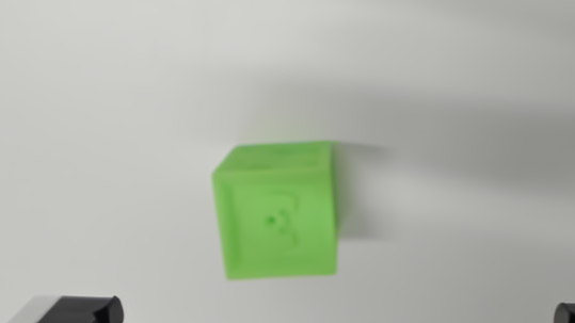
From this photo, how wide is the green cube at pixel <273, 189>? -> around 53 millimetres
